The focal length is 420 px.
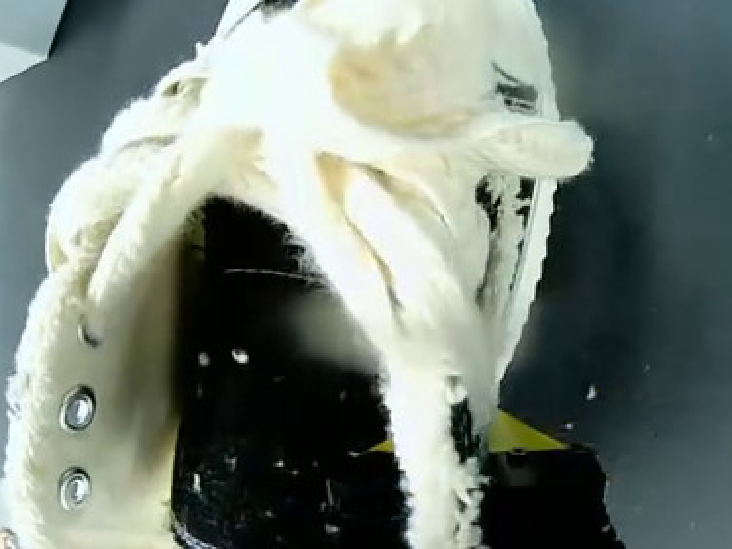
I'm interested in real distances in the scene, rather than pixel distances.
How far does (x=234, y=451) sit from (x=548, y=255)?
101 mm

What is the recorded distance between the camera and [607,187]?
0.109 m

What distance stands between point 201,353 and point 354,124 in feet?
0.175

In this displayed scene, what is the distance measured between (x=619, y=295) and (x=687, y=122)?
0.210ft

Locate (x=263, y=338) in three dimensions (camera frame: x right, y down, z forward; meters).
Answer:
(-0.020, 0.012, 0.077)

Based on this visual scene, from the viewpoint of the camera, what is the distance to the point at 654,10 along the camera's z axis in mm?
95

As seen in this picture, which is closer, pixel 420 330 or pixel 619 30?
pixel 420 330

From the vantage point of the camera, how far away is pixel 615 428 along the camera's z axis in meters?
0.116

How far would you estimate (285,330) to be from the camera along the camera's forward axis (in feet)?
0.252

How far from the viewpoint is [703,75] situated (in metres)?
0.093

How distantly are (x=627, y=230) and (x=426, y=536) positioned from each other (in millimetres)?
105

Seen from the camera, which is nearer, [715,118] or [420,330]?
[420,330]

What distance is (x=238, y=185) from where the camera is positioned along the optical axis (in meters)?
0.067

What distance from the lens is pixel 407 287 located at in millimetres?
64

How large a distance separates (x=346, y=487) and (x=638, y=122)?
129mm

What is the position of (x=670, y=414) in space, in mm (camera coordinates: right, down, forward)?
(103, 52, 110)

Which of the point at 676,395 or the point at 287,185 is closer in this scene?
the point at 287,185

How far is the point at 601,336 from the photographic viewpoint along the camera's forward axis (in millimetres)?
114

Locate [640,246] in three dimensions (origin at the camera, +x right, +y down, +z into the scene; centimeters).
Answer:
(8.4, -0.9, 10.8)

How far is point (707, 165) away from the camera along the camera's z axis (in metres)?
0.098
